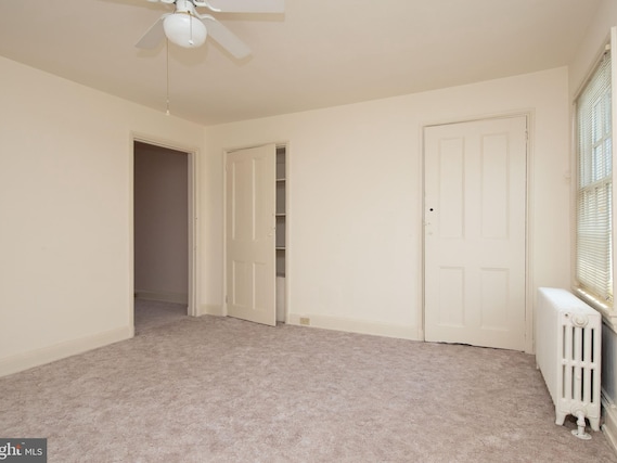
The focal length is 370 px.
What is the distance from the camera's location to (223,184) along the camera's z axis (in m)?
4.68

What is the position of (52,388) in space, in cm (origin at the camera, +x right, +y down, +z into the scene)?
(-177, 109, 261)

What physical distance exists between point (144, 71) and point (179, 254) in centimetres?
318

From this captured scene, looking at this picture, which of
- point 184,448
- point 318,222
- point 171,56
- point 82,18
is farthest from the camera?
point 318,222

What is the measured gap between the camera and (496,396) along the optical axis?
2374mm

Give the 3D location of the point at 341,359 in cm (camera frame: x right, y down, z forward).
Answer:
(27, 107, 309)

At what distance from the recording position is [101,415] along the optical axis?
86.8 inches

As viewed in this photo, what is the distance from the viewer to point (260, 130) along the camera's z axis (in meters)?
4.46

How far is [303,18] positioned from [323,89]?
120 cm

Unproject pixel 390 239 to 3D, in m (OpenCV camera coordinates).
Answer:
(0.84, 0.08, 3.72)

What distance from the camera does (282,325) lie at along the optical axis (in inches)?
165

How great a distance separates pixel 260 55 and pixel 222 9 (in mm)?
1031

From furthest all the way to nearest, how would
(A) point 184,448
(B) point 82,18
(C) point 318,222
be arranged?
1. (C) point 318,222
2. (B) point 82,18
3. (A) point 184,448

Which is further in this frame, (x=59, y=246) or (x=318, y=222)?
(x=318, y=222)

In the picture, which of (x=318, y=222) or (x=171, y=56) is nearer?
(x=171, y=56)

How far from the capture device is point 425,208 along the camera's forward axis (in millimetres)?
3545

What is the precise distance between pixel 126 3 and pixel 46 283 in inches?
91.8

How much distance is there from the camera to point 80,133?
3440 mm

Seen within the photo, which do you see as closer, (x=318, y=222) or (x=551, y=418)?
(x=551, y=418)

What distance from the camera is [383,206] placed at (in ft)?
12.3

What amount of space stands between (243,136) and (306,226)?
1415mm

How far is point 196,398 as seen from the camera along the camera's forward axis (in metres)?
2.40

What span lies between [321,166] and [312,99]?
71 centimetres
